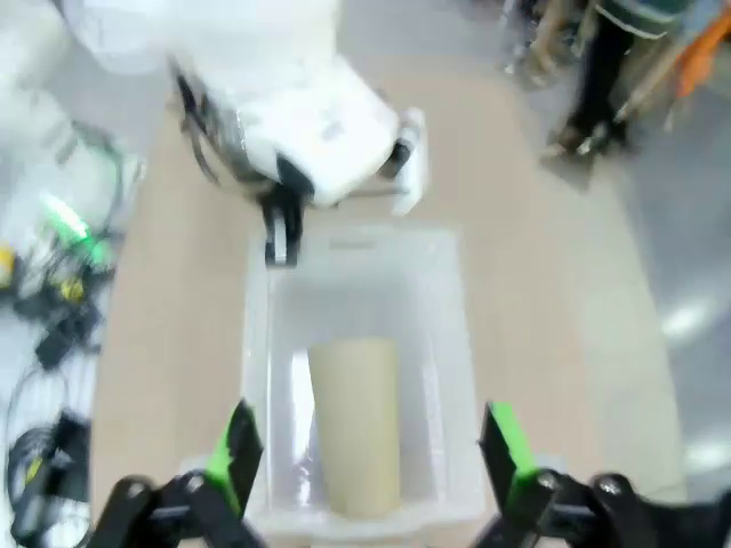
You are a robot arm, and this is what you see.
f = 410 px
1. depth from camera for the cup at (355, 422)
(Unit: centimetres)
30.8 cm
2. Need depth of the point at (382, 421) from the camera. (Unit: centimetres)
31.6 cm
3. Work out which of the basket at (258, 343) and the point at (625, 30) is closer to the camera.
the basket at (258, 343)
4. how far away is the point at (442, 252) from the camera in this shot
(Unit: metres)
0.498 m
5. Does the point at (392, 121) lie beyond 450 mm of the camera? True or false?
false
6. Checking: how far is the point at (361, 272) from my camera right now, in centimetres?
48.3 cm
